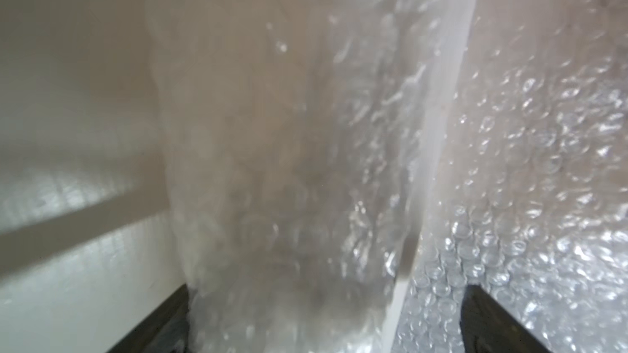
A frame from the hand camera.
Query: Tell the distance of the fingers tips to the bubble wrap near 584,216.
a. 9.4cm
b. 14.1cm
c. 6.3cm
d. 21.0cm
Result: a
